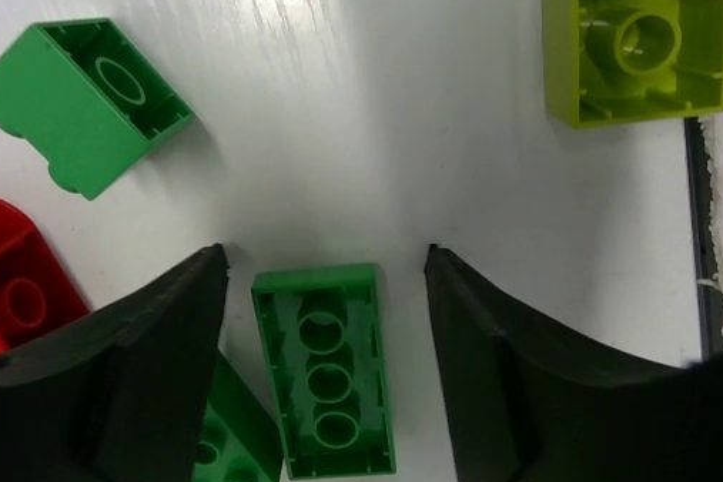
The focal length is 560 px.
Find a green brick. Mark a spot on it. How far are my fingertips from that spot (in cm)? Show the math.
Where the fingertips would meet: at (323, 261), depth ~ 14.9 cm
Green brick: at (73, 90), depth ~ 10.9 cm
Ahead = object depth - fingertip depth = 10.9 - 14.9 = -4.0 cm
Right of the fingertips ~ -4.7 cm
Down from the fingertips ~ -3.8 cm
Distance = sqrt(ahead**2 + right**2 + down**2) = sqrt((-4.0)**2 + (-4.7)**2 + (-3.8)**2) = 7.2 cm
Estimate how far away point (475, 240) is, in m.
0.149
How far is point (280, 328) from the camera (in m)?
0.151
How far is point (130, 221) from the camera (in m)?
0.151
